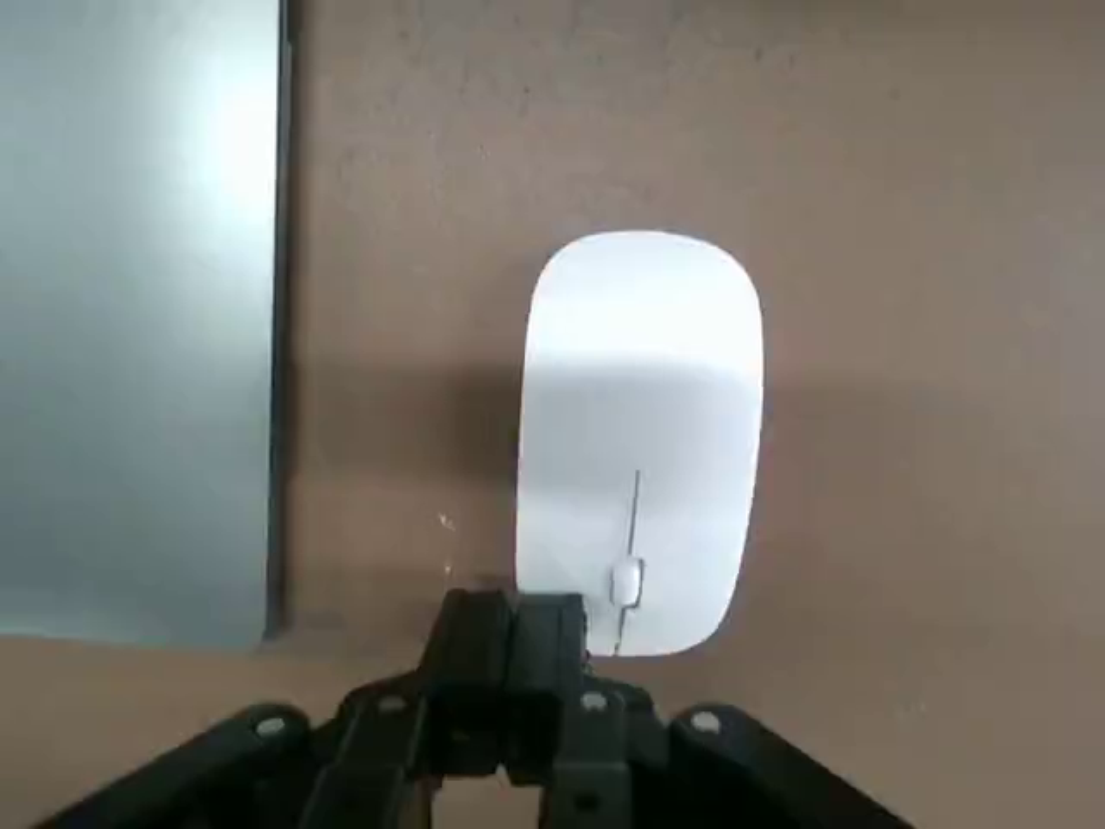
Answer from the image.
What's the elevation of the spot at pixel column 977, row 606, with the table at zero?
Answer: 0.000 metres
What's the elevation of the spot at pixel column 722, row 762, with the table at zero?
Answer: 0.096 metres
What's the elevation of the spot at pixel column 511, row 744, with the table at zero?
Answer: 0.076 metres
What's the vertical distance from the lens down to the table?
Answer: 0.175 metres
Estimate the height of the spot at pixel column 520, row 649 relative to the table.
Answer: 0.064 metres
